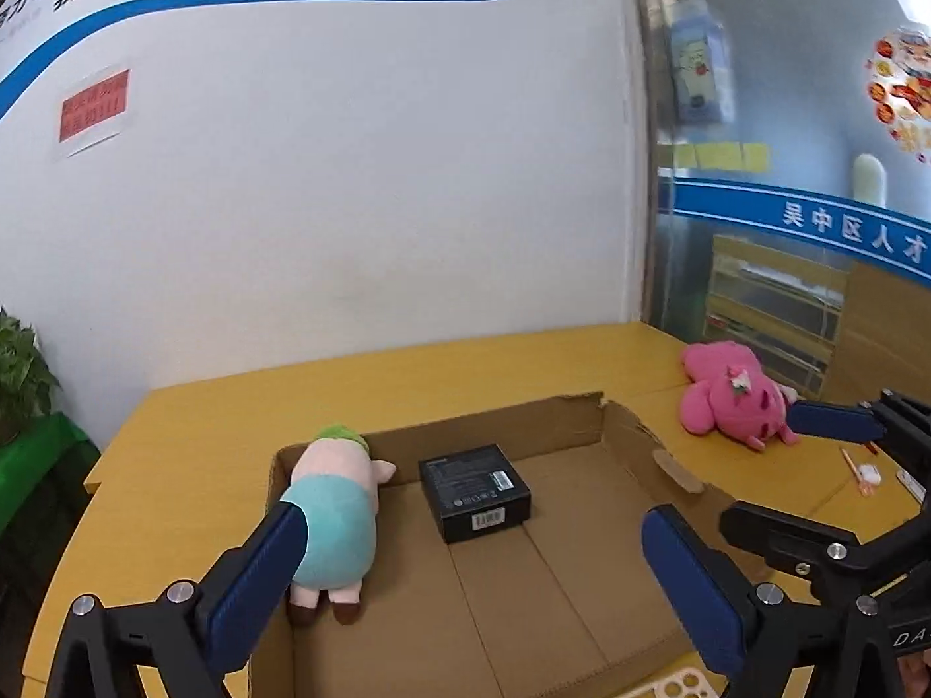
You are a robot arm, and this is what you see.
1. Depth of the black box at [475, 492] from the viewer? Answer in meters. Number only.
0.422
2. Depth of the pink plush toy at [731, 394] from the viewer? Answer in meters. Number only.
0.547
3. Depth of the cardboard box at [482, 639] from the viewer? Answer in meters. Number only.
0.306
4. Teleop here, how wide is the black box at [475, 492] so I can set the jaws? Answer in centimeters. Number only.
10.3
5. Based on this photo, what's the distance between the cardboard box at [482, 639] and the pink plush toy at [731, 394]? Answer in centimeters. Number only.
50.9
